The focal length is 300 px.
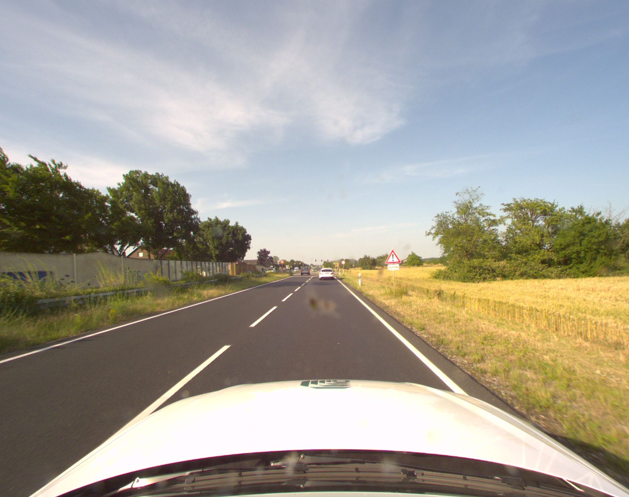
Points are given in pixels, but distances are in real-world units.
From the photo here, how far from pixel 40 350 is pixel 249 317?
4751 millimetres

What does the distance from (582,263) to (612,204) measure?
30.9 feet

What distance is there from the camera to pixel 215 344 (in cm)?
613

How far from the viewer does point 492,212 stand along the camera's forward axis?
24097mm

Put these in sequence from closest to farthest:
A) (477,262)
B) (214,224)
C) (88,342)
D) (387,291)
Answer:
(88,342)
(387,291)
(477,262)
(214,224)

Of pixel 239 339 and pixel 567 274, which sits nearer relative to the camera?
pixel 239 339

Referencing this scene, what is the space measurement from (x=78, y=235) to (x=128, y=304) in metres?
22.6

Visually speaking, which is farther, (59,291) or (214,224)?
(214,224)

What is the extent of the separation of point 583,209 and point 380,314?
27812 millimetres

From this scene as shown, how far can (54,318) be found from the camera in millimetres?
8323

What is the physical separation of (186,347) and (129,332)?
2658 mm

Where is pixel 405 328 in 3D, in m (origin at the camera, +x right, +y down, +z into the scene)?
(2.25, 1.95, 7.32)

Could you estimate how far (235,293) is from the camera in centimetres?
1882

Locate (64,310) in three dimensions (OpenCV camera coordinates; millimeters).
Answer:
(-7692, 1919, 9417)

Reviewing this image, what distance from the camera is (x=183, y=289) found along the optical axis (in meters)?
16.9

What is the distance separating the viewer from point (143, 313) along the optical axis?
11.0m

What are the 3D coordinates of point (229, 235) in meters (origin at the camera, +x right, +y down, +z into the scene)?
(-21.75, -3.17, 78.84)

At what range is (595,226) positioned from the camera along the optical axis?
82.8ft

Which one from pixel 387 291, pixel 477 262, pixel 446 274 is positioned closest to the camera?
pixel 387 291

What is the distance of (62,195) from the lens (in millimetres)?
27433

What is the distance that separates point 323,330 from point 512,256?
2515 centimetres

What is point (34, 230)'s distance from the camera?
25766 mm

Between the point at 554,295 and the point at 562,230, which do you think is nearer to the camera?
the point at 554,295
